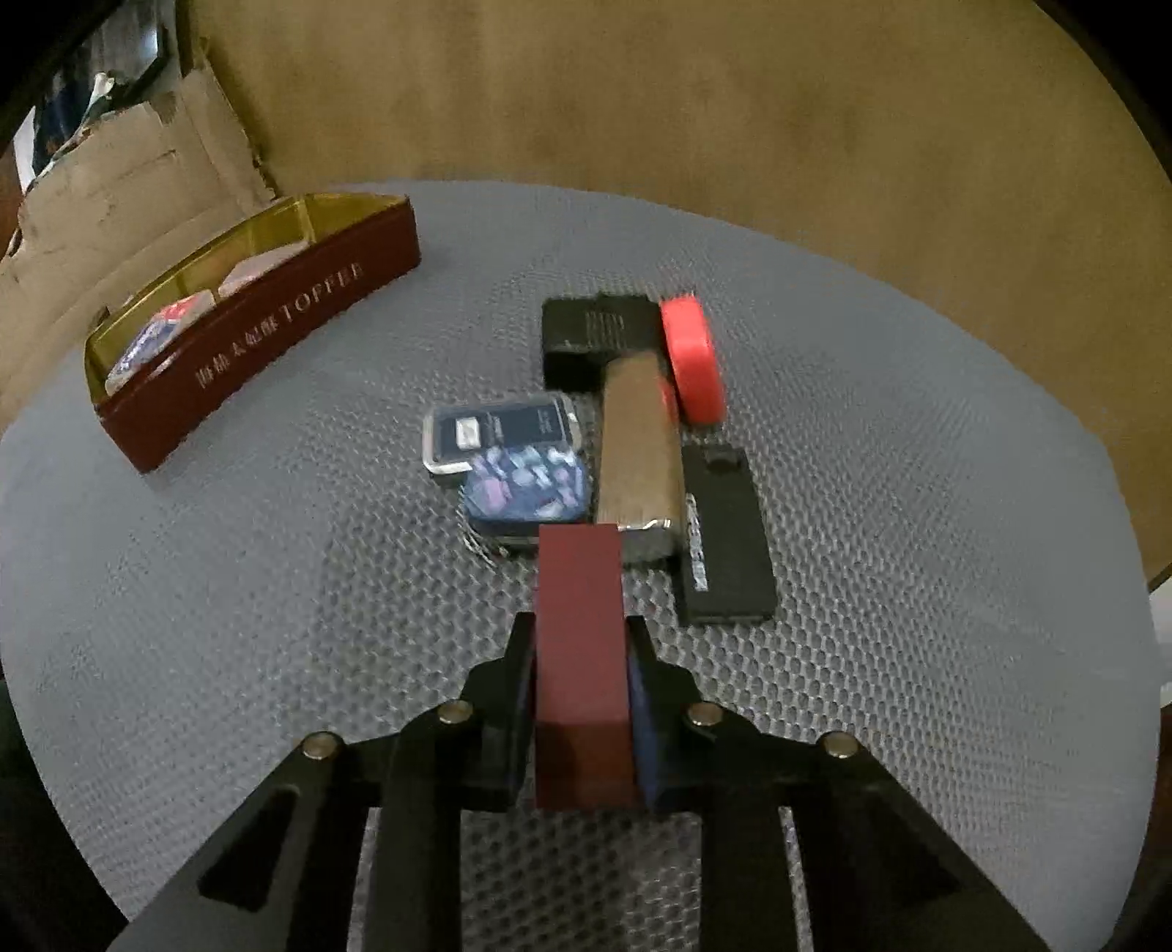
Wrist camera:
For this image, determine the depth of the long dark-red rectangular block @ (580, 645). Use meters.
0.104 m.
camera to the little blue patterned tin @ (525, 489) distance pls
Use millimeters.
142 mm.
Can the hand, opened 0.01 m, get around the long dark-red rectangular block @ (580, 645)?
Nope.
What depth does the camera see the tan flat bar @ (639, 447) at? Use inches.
5.9 in.
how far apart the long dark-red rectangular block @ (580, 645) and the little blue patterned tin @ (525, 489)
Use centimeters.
5.7 cm.
